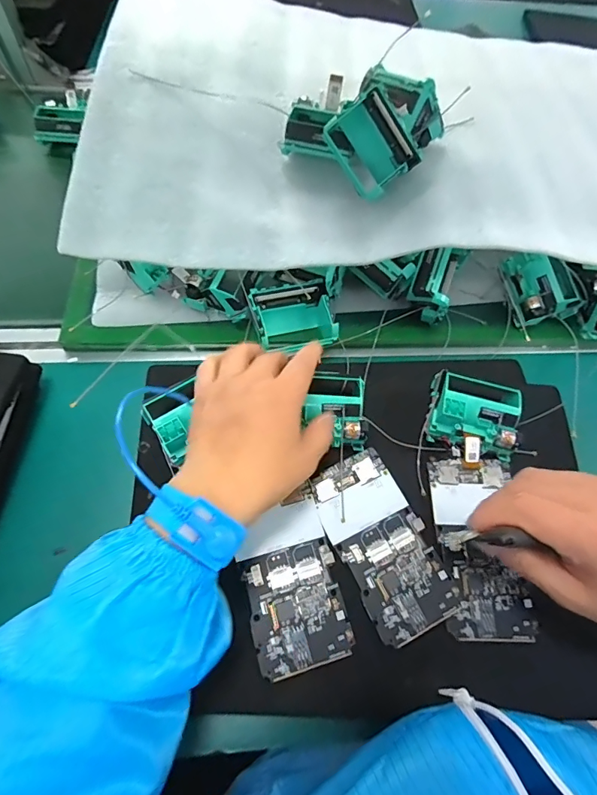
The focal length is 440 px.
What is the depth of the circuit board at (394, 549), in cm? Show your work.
Edge pixels: (337, 462), (428, 631)
Physical size ≈ 14.2 cm
Size in pixels = sqrt((428 - 337)^2 + (631 - 462)^2) = 192 px
Distance = focal length * physical size / size in pixels = 440 * 14.2 / 192 = 32.5 cm
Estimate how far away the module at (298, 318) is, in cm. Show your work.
Edge pixels: (250, 314), (332, 314)
Physical size ≈ 7.4 cm
Size in pixels = 332 - 250 = 82 px
Distance = focal length * physical size / size in pixels = 440 * 7.4 / 82 = 39.7 cm
